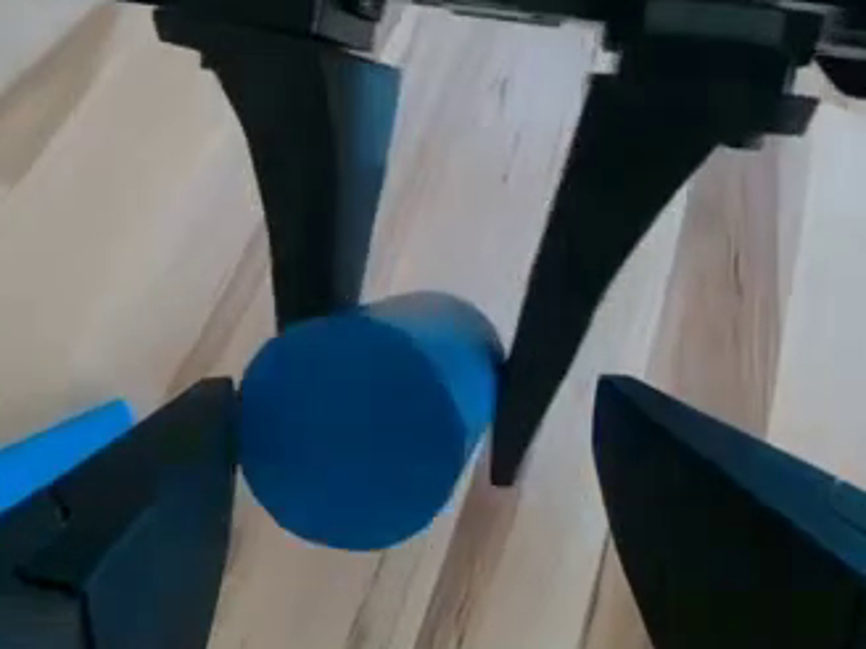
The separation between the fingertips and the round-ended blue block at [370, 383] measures 1.0 cm.
